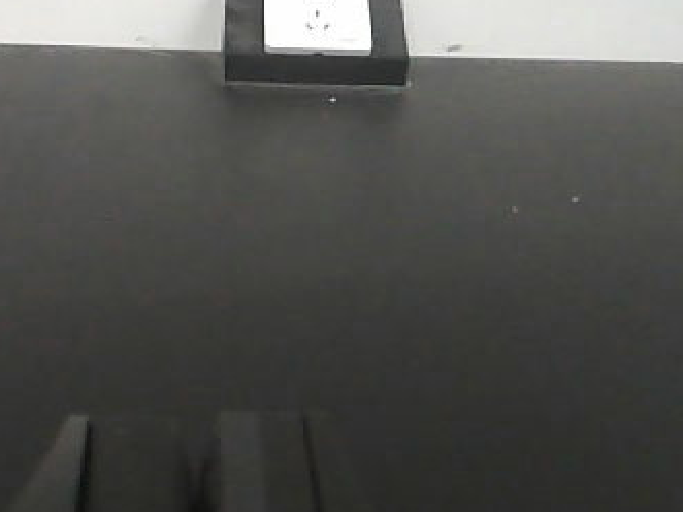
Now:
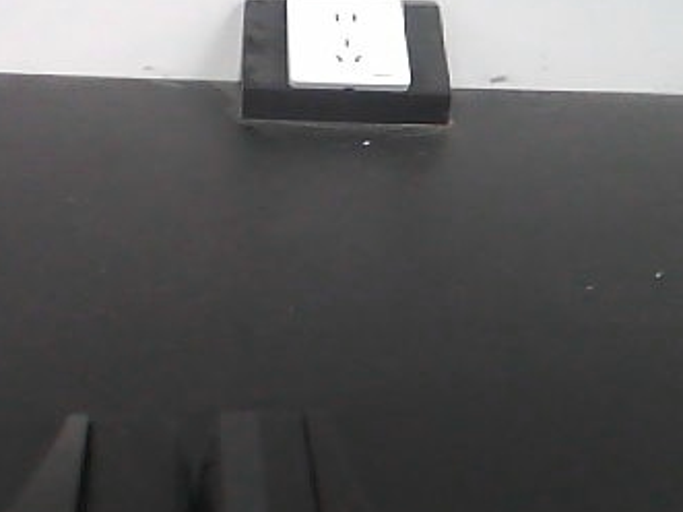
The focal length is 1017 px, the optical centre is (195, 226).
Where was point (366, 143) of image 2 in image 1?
[333, 101]
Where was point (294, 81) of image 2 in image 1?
[269, 47]
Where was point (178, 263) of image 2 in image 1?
[165, 193]
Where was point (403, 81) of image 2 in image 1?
[366, 46]
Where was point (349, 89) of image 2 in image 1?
[318, 54]
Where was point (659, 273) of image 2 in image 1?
[575, 201]
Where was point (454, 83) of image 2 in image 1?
[414, 50]
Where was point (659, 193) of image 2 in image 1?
[586, 139]
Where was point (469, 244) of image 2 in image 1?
[416, 179]
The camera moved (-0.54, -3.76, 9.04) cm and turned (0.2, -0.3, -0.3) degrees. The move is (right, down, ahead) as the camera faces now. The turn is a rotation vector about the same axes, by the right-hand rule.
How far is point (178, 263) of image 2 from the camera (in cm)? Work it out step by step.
Same point in image 1: (165, 193)
Lens distortion: small
With the camera's turn undone = (165, 193) rotated by (-0.2, 0.3, 0.3) degrees = (170, 196)
Shift in y = 196 − 263 = -67 px
Pixels from centre = 196 − 226 = -30 px
Depth = (focal length × move down − pixels from centre × move ahead) ÷ shift = (1017 × (-3.76) − (-30) × 9.04) ÷ (-67) = (-3823.92 − (-271.2)) ÷ (-67) = -3552.72 ÷ (-67) = 53.0 cm
